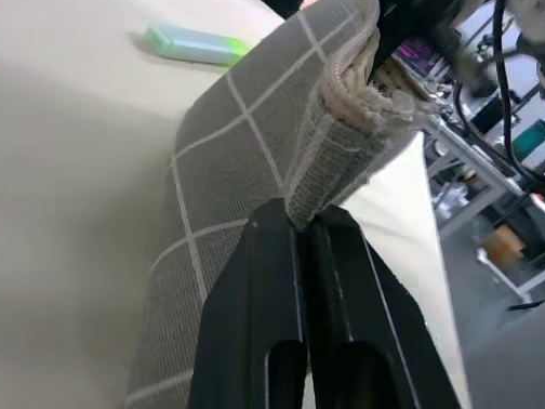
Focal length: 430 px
<question>Could you estimate how much farther the surface at (147, 214) is from the camera than the surface at (62, 321)? A rough figure will do.</question>
<answer>~2 inches</answer>
<question>Could you estimate how much farther the surface at (307, 44) is from the camera than the surface at (331, 102)? A rough figure will do.</question>
<answer>~3 inches</answer>
<question>Could you estimate how much farther the surface at (316, 58) is from the camera than the surface at (204, 311)? A rough figure will do.</question>
<answer>~3 inches</answer>
<question>Distance, the surface at (316, 58) to the surface at (204, 311)? A rough figure will do.</question>
<answer>~4 inches</answer>
<question>The surface at (409, 308) closer than 2 inches to the lens?</question>
<answer>No</answer>
<question>What's the distance between the surface at (331, 102) and the surface at (307, 44)? A rough figure will do.</question>
<answer>~4 inches</answer>
